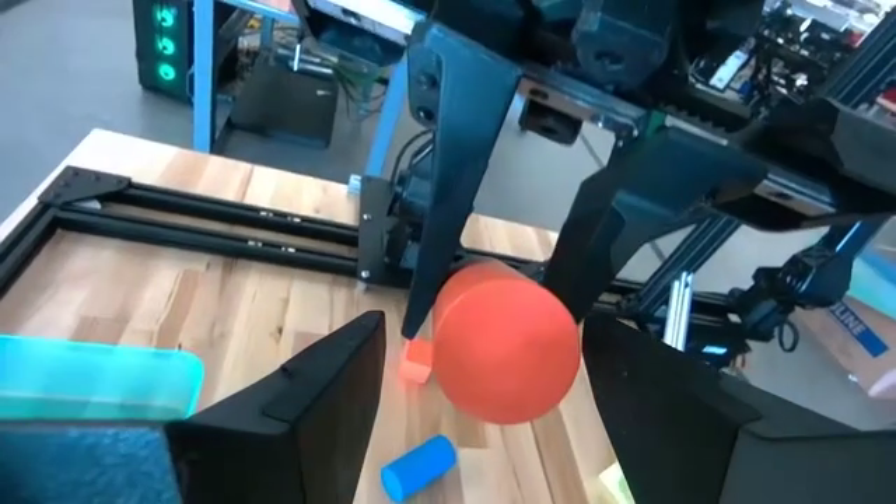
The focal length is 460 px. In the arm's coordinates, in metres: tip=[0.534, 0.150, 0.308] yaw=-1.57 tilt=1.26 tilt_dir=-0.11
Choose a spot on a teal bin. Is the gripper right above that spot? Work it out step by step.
Teal bin: pixel (70, 380)
Going straight down, the gripper lands at: (493, 335)
Error right in the image ~ -0.220 m
Error up in the image ~ 0.130 m, ignoring height (the point only appears below the landing spot because of the viewpoint)
Image right, in the arm's axes = (cos(yaw), sin(yaw)) = (cos(-1.57), sin(-1.57)) = (0.001, -1.000)
Image up, in the arm's axes = (-sin(yaw), cos(yaw)) = (1.000, 0.001)
Move = error right * image right + error up * image up = -0.220 * (0.001, -1.000) + 0.130 * (1.000, 0.001) = (0.130, 0.220) m
Target = tip + move = (0.534, 0.150) + (0.130, 0.220) = (0.664, 0.370) m
Distance to move = sqrt(0.130**2 + 0.220**2) = 0.256 m
Lined up (within 0.02 m)? 0.256 >= 0.02, so no
